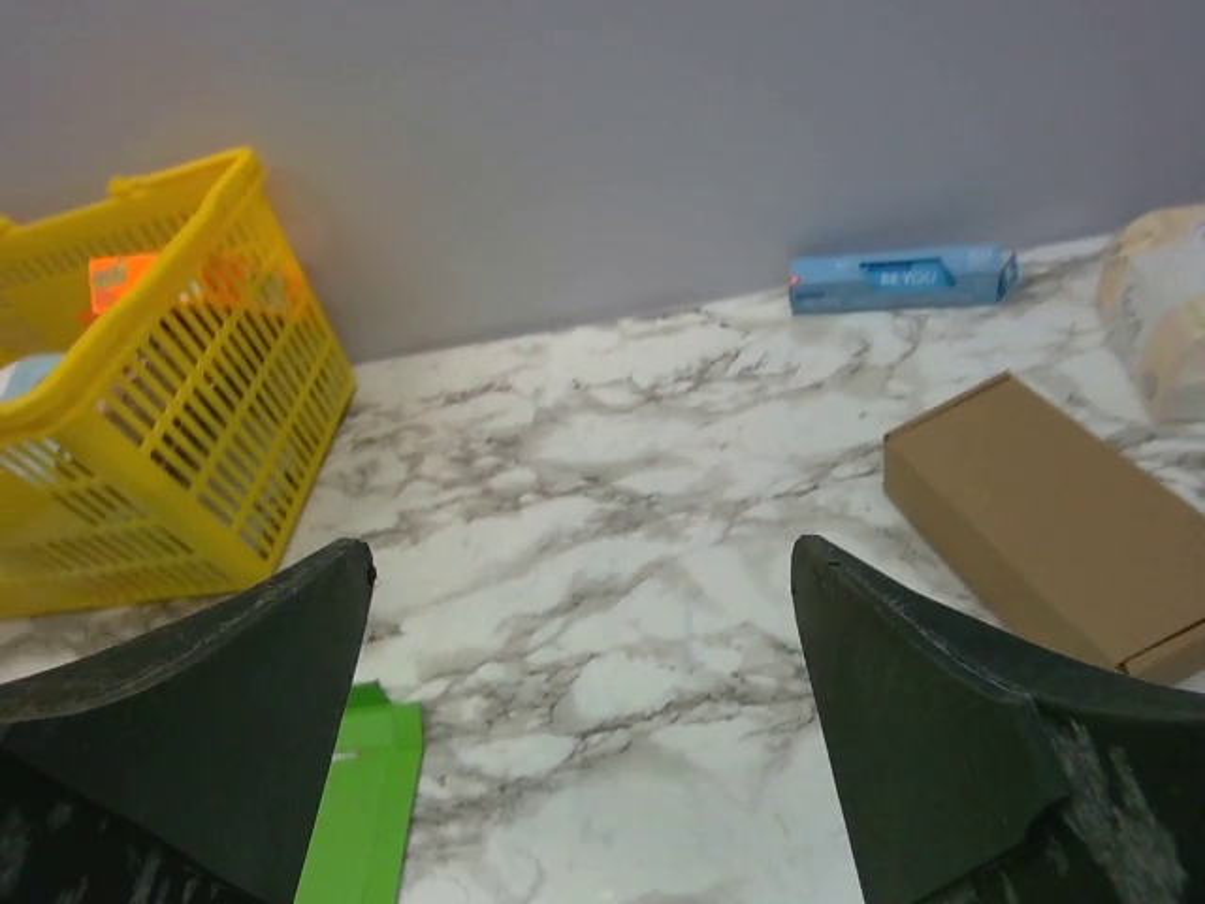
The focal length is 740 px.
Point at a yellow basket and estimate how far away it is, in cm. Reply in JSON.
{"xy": [160, 460], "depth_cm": 50.6}
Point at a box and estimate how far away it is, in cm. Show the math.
Position in the image: (1074, 545)
Edge pixels: (998, 614), (1117, 452)
Apparent span = √((1117 − 998)² + (614 − 452)²) = 201 px
Real span ≈ 10.9 cm
Distance = focal length × real span / apparent span = 740 × 10.9 / 201 = 40.1 cm
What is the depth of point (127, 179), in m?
0.642
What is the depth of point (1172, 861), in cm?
5.4
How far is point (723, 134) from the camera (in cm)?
57.4
